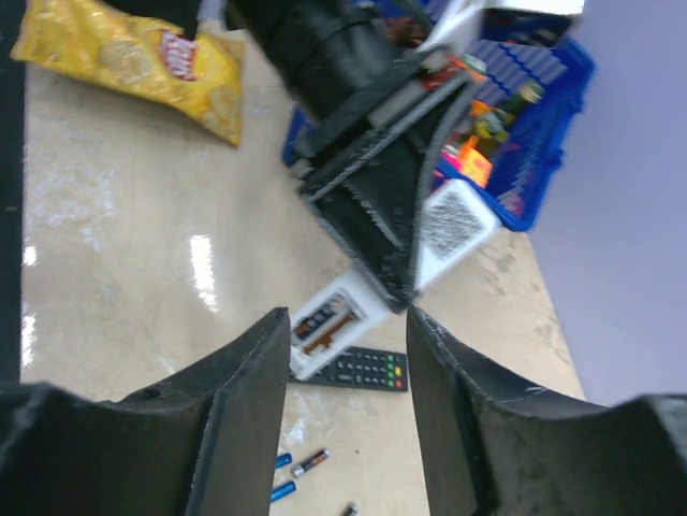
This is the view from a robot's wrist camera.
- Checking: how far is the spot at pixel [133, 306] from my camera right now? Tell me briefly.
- The spot at pixel [133, 306] sits 421mm from the camera.
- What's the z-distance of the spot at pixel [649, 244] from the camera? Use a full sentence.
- From the lens, the spot at pixel [649, 244] is about 562mm away.
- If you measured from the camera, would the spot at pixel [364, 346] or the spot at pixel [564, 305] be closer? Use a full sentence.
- Looking at the spot at pixel [364, 346] and the spot at pixel [564, 305], the camera sits closer to the spot at pixel [364, 346].
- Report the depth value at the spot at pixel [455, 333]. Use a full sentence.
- Measured from the camera, the spot at pixel [455, 333] is 582mm away.
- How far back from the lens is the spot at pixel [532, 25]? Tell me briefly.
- The depth of the spot at pixel [532, 25] is 199mm.
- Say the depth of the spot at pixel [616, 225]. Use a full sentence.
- The estimated depth of the spot at pixel [616, 225] from the camera is 599mm.
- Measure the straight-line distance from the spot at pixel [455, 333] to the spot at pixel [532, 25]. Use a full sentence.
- Measured in 3D, the distance from the spot at pixel [455, 333] to the spot at pixel [532, 25] is 440mm.
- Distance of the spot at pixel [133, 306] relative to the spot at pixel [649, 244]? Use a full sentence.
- Taking depth into account, the spot at pixel [649, 244] and the spot at pixel [133, 306] are 640mm apart.
